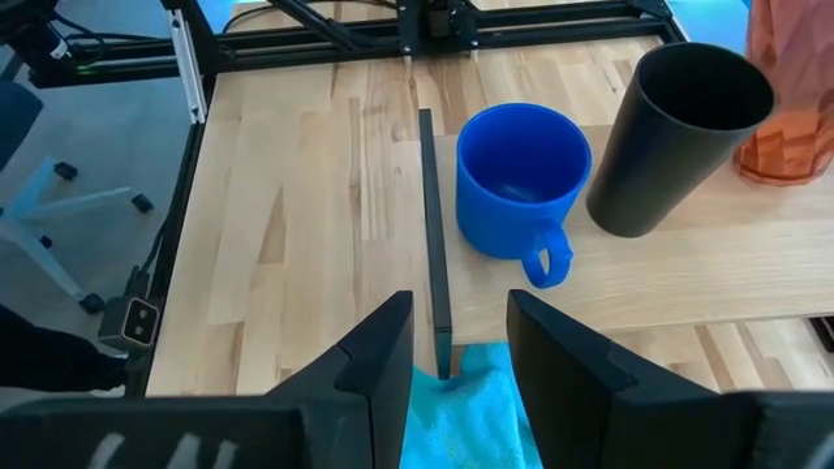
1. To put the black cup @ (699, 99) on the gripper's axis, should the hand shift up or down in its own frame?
Up
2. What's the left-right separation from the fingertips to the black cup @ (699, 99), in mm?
Right 170 millimeters
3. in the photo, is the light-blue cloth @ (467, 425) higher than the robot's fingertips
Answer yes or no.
No
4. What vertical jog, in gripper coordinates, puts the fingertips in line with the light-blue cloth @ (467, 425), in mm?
Down 237 millimeters
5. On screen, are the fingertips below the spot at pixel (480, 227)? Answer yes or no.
Yes
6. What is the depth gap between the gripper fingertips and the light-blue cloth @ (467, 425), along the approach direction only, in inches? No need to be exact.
8 inches
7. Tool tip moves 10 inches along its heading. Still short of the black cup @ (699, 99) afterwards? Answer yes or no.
No
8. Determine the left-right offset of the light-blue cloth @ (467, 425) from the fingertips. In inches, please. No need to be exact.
Right 1 inch
